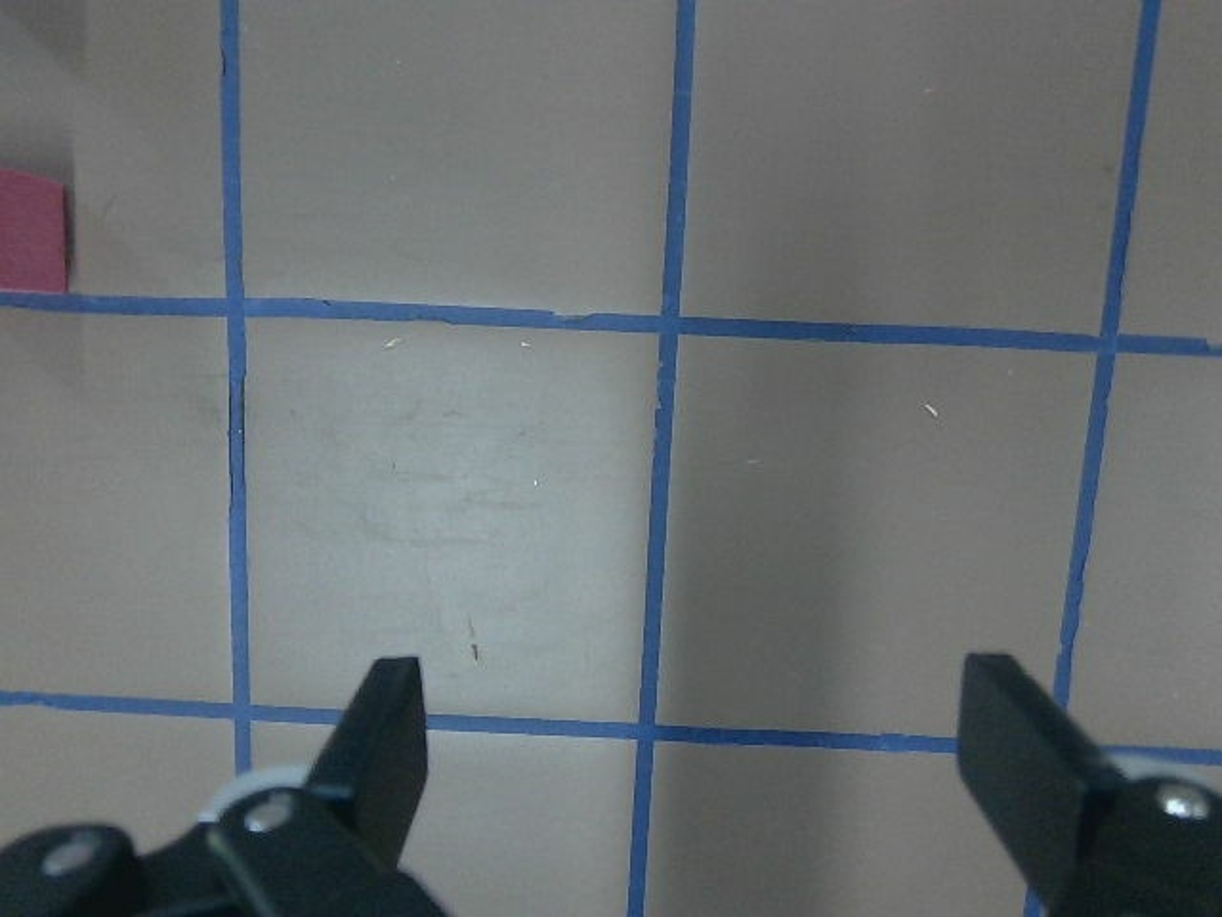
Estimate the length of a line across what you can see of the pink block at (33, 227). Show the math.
Physical span ≈ 5.8 cm
Edge pixels: (33, 176), (33, 289)
Span in pixels = 289 − 176 = 113 px
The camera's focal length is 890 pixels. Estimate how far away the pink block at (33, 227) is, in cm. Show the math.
Distance from the camera = focal length × physical span ÷ span in pixels = 890 × 5.8 ÷ 113 = 45.7 cm
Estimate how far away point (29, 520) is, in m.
0.51
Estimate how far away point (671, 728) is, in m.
0.53
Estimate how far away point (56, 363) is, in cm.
49.9
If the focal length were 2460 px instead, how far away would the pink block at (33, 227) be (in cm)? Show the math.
Distance from the camera = focal length × physical span ÷ span in pixels = 2460 × 5.8 ÷ 113 = 126.3 cm
